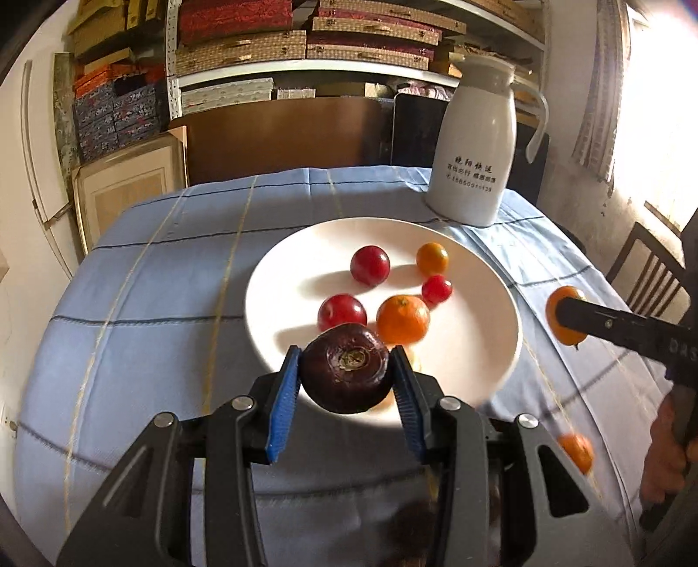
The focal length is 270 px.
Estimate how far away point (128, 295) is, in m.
0.256
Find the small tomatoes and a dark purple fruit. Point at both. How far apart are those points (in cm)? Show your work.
Small tomatoes: at (369, 264), depth ≈ 26.2 cm
Dark purple fruit: at (345, 373), depth ≈ 10.5 cm
Gap across the image ≈ 6.2 cm
Depth gap = 26.2 - 10.5 = 15.7 cm
Straight-line distance = √(gap across the image² + depth gap²) = √(6.2² + 15.7²) = 16.9 cm
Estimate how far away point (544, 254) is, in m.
0.370
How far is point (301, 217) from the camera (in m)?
0.403
